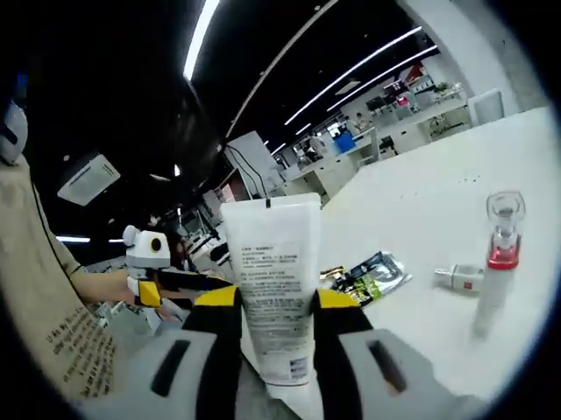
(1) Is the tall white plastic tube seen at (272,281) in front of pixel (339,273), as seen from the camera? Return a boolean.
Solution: True
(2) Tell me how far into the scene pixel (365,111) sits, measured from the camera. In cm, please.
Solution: Around 484 centimetres.
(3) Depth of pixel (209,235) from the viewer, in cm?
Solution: 159 centimetres or so.
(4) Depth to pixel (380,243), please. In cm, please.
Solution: Close to 39 centimetres.
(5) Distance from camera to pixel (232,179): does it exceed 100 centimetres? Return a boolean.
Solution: False
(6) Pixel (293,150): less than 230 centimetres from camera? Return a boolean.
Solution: False
